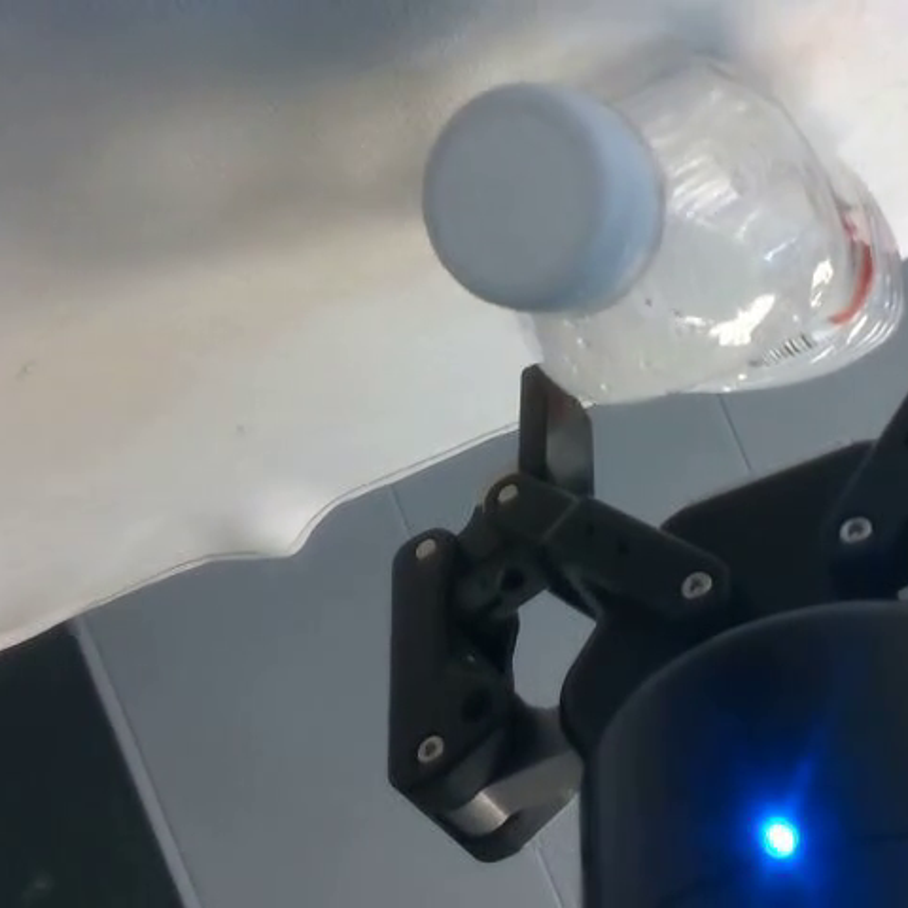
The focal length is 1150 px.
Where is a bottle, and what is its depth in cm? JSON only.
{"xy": [678, 246], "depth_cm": 19.2}
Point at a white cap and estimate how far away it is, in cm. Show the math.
Pixel: (543, 188)
Edges: (424, 198), (663, 198)
Apparent span = 663 - 424 = 239 px
True span ~ 3.6 cm
Depth = focal length * true span / apparent span = 1150 * 3.6 / 239 = 17.3 cm
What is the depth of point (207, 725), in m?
1.220
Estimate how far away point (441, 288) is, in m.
0.314
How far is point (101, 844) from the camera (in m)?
1.162
